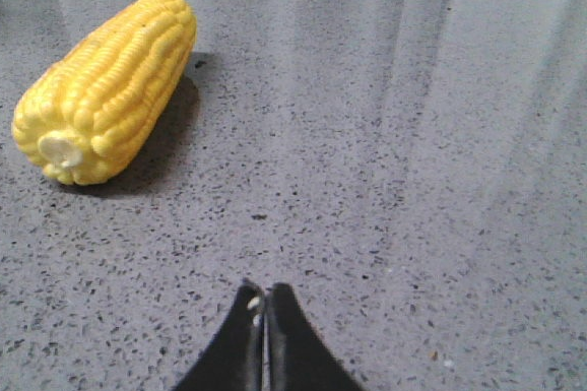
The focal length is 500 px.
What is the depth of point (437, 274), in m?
0.183
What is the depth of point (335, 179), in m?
0.228
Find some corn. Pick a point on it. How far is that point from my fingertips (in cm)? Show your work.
Where the fingertips would meet: at (268, 318), depth ≈ 11.7 cm
Corn: at (105, 87), depth ≈ 19.9 cm
Ahead = object depth - fingertip depth = 19.9 - 11.7 = 8.2 cm
Right of the fingertips ≈ -6.5 cm
Down from the fingertips ≈ -7.0 cm
Distance = √(ahead² + right² + down²) = √(8.2² + (-6.5)² + (-7.0)²) = 12.6 cm
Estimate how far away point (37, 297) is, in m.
0.170
